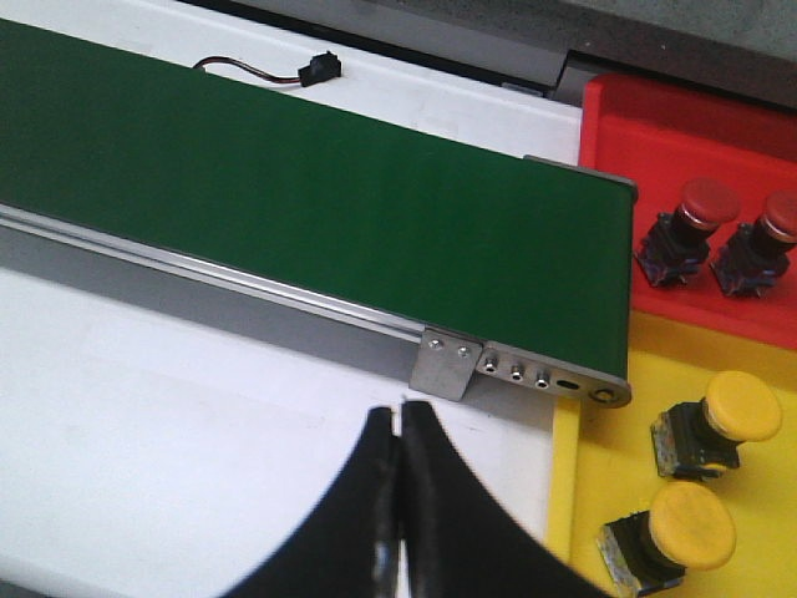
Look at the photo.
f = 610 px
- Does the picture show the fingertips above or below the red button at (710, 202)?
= below
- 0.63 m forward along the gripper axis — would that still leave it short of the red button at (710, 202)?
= nope
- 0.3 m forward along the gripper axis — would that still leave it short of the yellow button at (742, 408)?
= nope
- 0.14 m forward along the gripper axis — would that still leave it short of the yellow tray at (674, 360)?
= yep
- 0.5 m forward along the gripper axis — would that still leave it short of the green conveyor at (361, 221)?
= nope
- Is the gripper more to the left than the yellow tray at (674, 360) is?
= yep
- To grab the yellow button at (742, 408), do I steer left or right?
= right
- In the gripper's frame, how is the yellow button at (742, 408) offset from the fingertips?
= right by 0.173 m, then down by 0.095 m, then forward by 0.167 m
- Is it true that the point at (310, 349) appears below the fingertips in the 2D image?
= nope
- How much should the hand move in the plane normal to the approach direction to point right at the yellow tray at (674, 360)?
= right by 0.184 m, then down by 0.119 m
